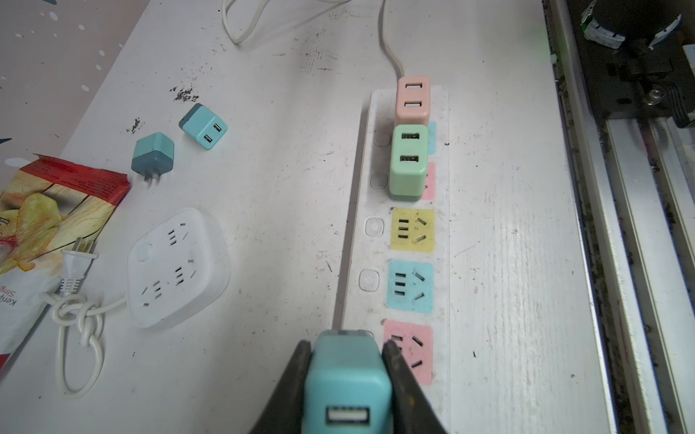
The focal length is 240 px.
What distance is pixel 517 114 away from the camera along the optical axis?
246 millimetres

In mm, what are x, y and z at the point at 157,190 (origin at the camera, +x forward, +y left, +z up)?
(325, 252, 26)

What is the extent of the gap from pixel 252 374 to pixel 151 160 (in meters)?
0.275

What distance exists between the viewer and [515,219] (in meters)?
0.213

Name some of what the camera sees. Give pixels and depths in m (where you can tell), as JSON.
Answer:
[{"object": "power strip", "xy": [370, 255], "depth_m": 0.201}, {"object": "pink socket", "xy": [408, 351]}, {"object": "teal plug", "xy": [348, 391], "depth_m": 0.067}]

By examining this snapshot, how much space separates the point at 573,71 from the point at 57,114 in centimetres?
75.9

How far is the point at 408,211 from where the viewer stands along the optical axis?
206 mm

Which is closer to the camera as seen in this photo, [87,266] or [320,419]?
[320,419]

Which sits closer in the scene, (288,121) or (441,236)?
(441,236)

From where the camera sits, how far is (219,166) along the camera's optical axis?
0.314 metres

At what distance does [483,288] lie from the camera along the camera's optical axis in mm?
201

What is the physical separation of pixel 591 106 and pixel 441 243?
200mm

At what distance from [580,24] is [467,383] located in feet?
1.128

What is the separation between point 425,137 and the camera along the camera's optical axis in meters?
0.176

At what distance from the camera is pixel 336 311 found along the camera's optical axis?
221mm

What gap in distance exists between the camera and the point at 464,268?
0.687 feet

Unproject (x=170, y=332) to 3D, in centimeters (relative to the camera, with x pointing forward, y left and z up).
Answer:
(25.2, 18.1, -11.7)

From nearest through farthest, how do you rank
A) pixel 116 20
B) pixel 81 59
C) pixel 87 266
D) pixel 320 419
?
1. pixel 320 419
2. pixel 87 266
3. pixel 81 59
4. pixel 116 20
